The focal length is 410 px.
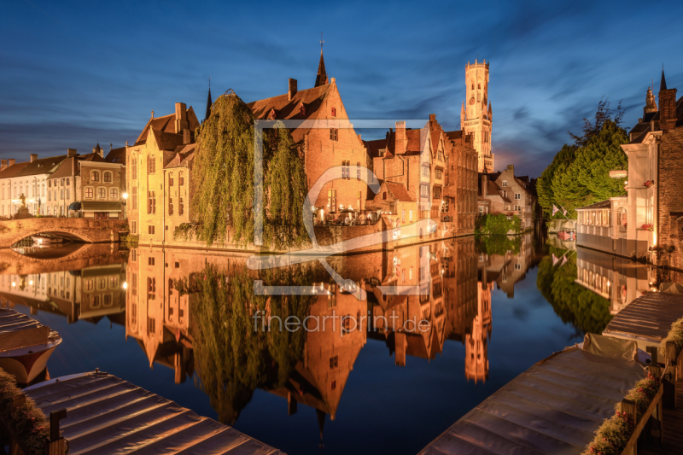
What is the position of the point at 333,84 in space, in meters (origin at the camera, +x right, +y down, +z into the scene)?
(-0.76, -13.36, 38.31)

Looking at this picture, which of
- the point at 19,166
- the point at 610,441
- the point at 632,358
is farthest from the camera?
the point at 19,166

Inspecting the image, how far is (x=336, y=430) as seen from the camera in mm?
6285

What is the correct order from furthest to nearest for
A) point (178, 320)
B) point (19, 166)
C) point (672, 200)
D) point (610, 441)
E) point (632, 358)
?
point (19, 166)
point (672, 200)
point (178, 320)
point (632, 358)
point (610, 441)

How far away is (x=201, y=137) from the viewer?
23.6 metres

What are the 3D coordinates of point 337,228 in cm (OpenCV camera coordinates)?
(-29, 6, 3055)

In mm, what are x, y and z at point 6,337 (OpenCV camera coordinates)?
(-6306, 2072, 7691)

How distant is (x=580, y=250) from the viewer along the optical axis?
126ft

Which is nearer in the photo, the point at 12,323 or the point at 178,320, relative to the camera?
the point at 12,323

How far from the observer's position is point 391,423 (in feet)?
21.4

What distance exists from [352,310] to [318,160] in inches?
971

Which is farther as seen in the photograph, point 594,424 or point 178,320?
point 178,320

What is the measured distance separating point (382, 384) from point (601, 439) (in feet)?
15.2

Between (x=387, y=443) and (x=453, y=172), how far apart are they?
51.6m

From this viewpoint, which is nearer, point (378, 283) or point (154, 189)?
point (378, 283)

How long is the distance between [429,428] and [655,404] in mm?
2970

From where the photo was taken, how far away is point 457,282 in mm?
19562

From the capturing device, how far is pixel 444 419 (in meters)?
6.59

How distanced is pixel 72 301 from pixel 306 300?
10101 millimetres

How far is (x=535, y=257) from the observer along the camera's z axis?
1288 inches

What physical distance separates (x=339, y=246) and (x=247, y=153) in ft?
34.1

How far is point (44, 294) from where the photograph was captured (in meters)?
18.5

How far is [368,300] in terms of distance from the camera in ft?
50.4
